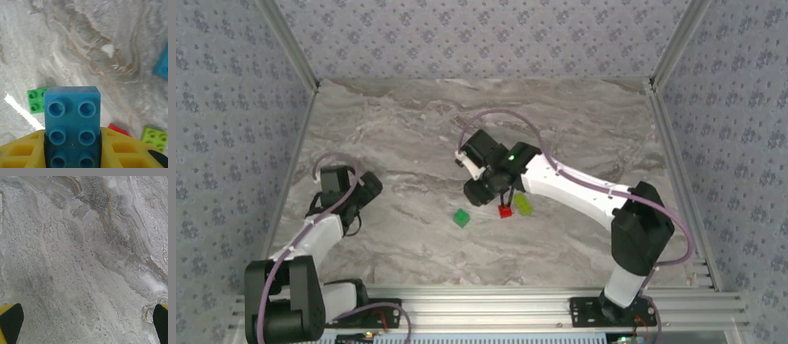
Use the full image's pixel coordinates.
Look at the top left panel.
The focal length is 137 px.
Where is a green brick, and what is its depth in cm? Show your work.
Position in the image: (36, 100)
Endpoints: (37, 88), (41, 113)
Apparent size = √((41 - 37)² + (113 - 88)²) = 25 px
Physical size ≈ 3.3 cm
Distance = focal length · physical size / apparent size = 137 · 3.3 / 25 = 18.1 cm
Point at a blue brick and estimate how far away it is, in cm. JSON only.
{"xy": [72, 122], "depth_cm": 7.8}
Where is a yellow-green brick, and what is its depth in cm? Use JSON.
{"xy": [155, 137], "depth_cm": 19.5}
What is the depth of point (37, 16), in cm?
21.5
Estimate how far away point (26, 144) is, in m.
0.07
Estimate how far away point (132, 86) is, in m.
0.20
